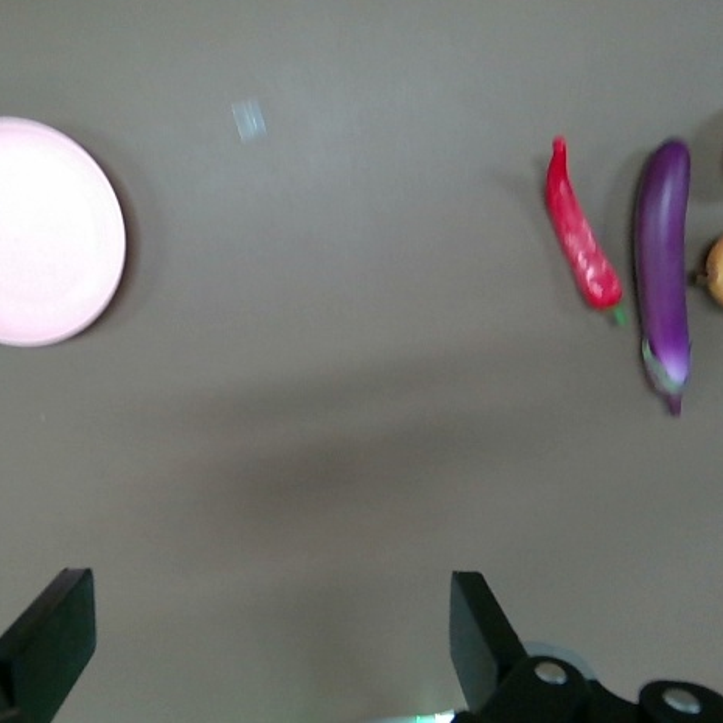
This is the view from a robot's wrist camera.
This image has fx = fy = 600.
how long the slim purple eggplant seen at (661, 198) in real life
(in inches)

That's around 8.9 inches.

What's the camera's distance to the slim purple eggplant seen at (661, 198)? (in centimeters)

Around 50.6 centimeters.

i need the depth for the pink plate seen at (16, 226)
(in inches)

21.9 inches.

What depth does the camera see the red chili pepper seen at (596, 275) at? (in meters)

It's about 0.536 meters away.

